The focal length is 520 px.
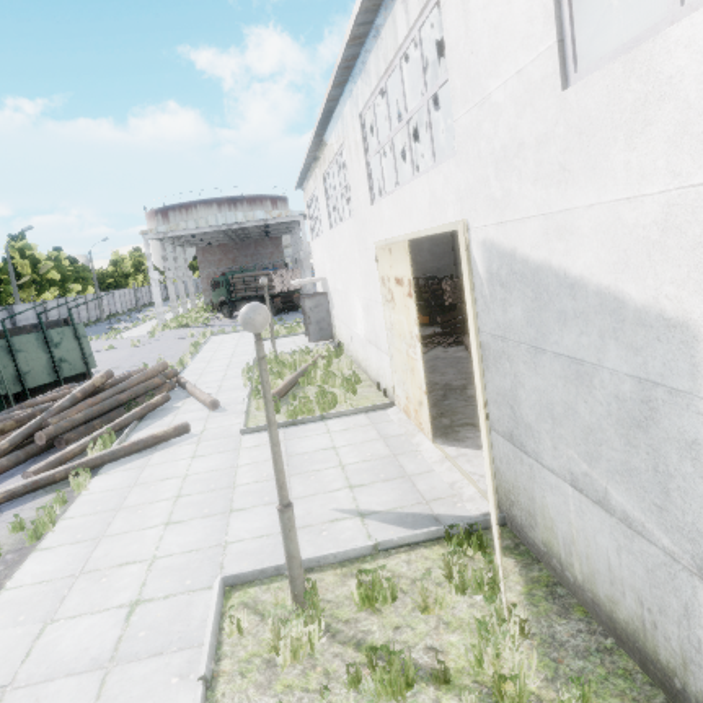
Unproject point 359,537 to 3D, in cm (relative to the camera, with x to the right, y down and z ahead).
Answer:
(10, 252, 737)

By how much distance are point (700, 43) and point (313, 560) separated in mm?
6352

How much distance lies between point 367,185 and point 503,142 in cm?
697

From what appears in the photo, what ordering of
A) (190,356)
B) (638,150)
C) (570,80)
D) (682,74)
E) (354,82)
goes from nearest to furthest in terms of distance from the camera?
(682,74)
(638,150)
(570,80)
(354,82)
(190,356)

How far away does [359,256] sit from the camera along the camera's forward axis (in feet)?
47.7

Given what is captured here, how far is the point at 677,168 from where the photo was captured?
3.21 metres

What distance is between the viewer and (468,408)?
11.8 meters

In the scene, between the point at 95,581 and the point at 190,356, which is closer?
the point at 95,581

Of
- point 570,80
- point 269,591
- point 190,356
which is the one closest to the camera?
point 570,80

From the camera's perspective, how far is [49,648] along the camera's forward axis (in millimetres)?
5989

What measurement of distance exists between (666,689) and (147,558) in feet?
20.6

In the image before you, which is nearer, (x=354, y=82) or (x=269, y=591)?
(x=269, y=591)

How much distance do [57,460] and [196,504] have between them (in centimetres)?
474

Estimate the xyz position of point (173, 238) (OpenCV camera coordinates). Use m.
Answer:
(-17.04, -10.89, 49.04)

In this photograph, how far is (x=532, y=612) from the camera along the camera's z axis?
5.52m

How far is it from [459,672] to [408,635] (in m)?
0.66

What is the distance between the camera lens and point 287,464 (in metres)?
10.3

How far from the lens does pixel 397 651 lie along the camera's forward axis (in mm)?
4849

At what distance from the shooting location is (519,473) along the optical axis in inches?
254

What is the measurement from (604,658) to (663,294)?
3353 millimetres

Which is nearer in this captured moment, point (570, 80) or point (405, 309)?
point (570, 80)

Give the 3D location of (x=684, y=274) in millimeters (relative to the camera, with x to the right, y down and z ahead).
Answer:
(2127, -501, 3339)

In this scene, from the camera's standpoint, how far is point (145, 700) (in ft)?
16.7
